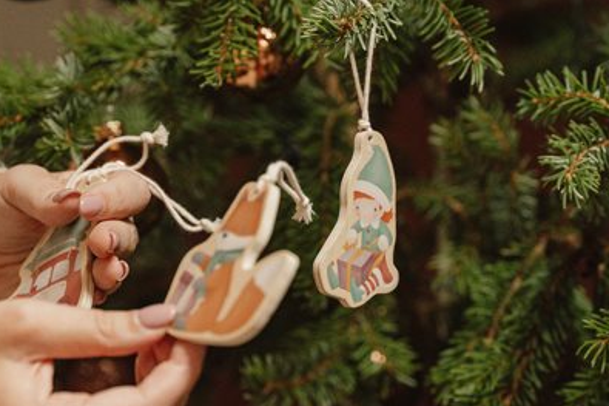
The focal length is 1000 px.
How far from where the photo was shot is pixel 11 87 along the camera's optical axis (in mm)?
661

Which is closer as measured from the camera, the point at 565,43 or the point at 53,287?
the point at 53,287

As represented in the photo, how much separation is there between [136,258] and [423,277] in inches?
9.4

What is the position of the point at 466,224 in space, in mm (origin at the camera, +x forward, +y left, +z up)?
(737, -120, -16)

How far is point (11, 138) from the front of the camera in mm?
650

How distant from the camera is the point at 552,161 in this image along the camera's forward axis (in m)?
0.53

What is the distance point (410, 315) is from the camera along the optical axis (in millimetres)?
757

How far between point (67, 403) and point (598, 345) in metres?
0.28

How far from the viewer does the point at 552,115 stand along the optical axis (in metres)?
0.58

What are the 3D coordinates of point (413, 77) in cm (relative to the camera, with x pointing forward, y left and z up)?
(82, -9, 10)

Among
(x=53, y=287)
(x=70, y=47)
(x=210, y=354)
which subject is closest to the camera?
(x=53, y=287)

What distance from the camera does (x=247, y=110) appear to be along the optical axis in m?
0.77

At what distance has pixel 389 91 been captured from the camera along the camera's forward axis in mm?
613

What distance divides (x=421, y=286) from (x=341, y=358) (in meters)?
0.15

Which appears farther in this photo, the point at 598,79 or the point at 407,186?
the point at 407,186

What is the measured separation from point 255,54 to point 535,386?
0.27 m

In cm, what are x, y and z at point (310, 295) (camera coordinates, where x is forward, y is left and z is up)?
(64, 0, -6)

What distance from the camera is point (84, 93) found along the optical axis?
65 cm

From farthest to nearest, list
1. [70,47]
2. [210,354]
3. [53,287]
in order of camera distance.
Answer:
[210,354]
[70,47]
[53,287]

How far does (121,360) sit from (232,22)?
20 centimetres

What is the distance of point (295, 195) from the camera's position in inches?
20.8

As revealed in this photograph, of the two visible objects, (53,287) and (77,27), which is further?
(77,27)

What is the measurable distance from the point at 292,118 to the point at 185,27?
0.44 ft
